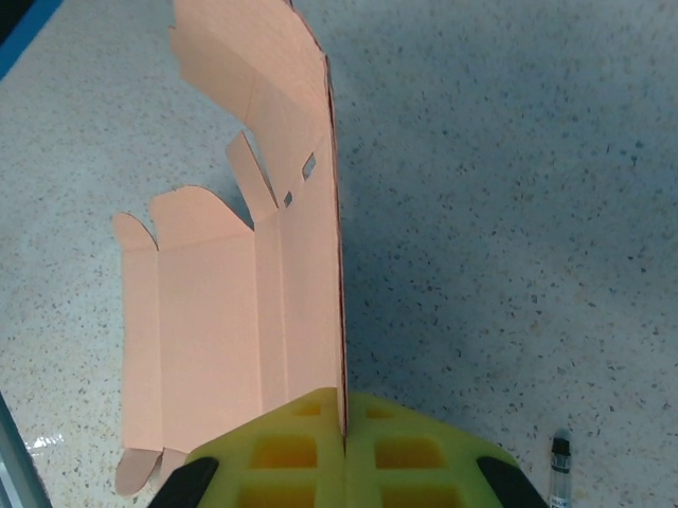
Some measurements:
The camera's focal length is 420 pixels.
camera-to-spot at (201, 395) distance: 26.4cm
camera-to-spot at (378, 235) distance: 27.5cm
camera-to-spot at (55, 326) distance: 35.9cm
camera-to-spot at (560, 285) distance: 22.9cm
camera-to-spot at (288, 316) distance: 19.2cm
camera-to-spot at (631, 90) distance: 24.1cm
